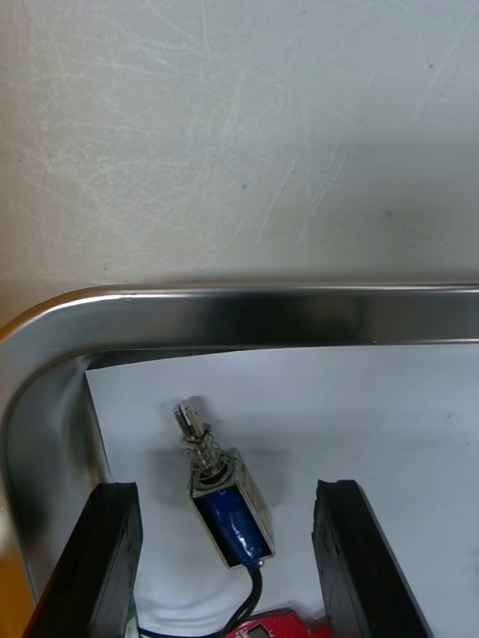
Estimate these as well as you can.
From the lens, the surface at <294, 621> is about 135 mm away.
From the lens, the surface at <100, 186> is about 95 mm away.
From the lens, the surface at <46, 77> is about 88 mm away.
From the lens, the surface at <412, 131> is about 93 mm away.
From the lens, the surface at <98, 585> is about 72 mm away.
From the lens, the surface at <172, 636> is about 139 mm away.
